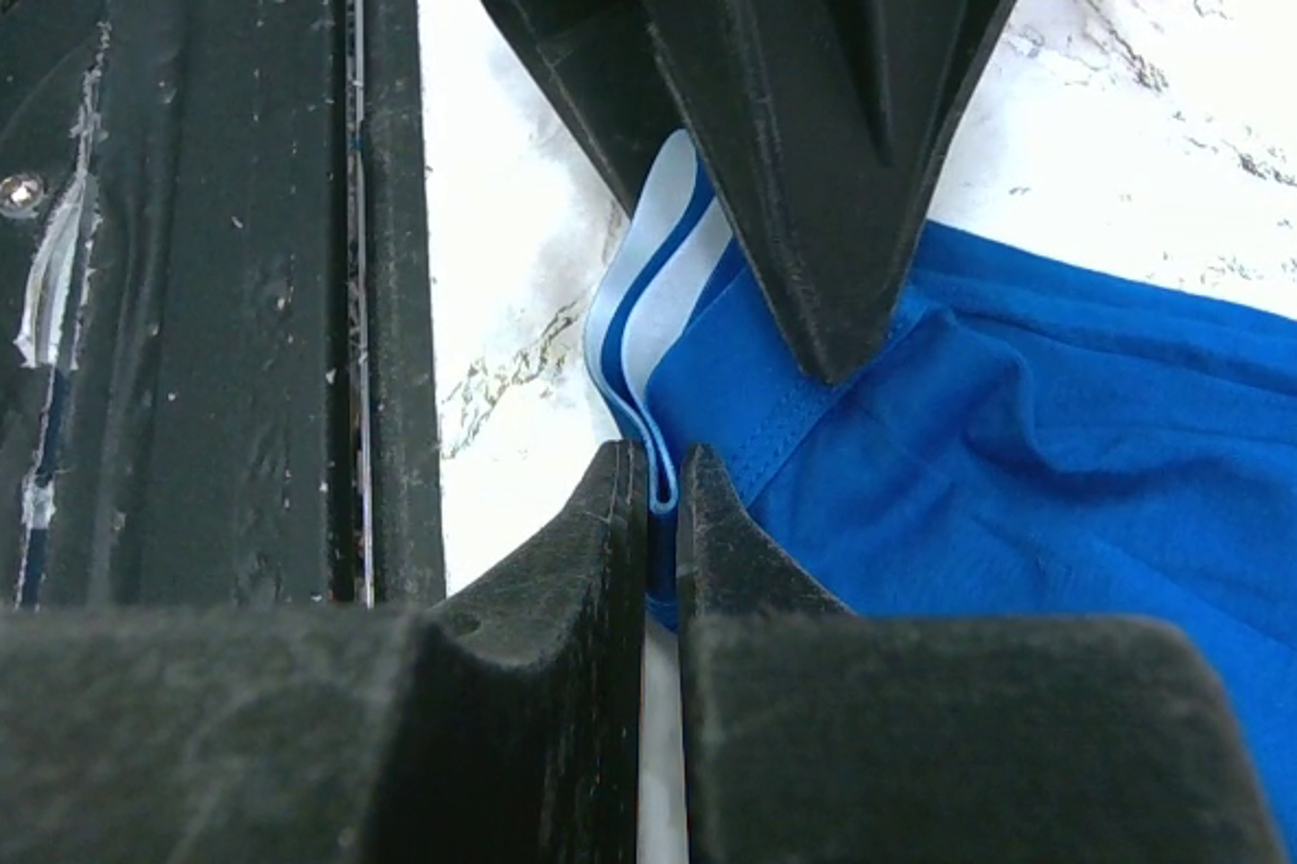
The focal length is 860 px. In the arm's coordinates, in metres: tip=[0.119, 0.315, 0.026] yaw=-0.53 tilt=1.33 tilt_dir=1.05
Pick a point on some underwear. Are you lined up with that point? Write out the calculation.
Underwear: pixel (1046, 458)
Going straight down, the gripper lands at: (678, 497)
Gap right in the image ≈ 0.065 m
Gap up in the image ≈ 0.000 m
Image right, in the arm's axes = (cos(yaw), sin(yaw)) = (cos(-0.53), sin(-0.53)) = (0.863, -0.506)
Image up, in the arm's axes = (-sin(yaw), cos(yaw)) = (0.506, 0.863)
Move = gap right × image right + gap up × image up = 0.065 × (0.863, -0.506) + 0.000 × (0.506, 0.863) = (0.056, -0.033) m
Target = tip + move = (0.119, 0.315) + (0.056, -0.033) = (0.175, 0.282) m
Distance to move = √(0.056² + (-0.033)²) = 0.065 m
Lined up (within 0.02 m)? 0.065 ≥ 0.02, so no
